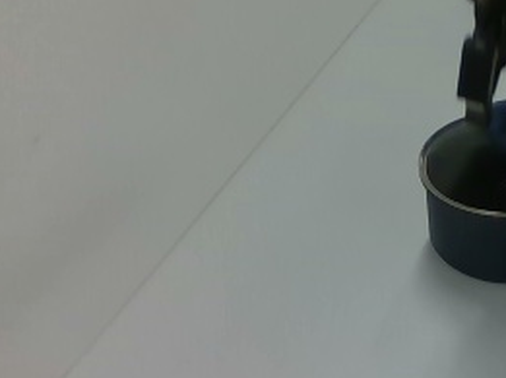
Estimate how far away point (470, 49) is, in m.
0.948
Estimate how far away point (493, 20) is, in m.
0.959
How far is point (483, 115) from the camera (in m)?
1.016
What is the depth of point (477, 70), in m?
0.957
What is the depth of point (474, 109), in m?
1.007
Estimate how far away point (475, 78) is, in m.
0.962
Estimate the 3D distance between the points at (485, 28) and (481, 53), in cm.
3.0
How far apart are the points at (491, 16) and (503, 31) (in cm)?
1.9
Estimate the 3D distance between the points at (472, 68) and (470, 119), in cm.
6.9
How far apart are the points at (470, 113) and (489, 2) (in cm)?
10.7
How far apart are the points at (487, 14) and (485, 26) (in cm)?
1.3
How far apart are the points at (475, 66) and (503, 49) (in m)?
0.038
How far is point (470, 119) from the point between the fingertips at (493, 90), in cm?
5.8
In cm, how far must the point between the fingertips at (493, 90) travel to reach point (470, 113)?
6.0
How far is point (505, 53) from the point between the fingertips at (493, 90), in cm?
8.1
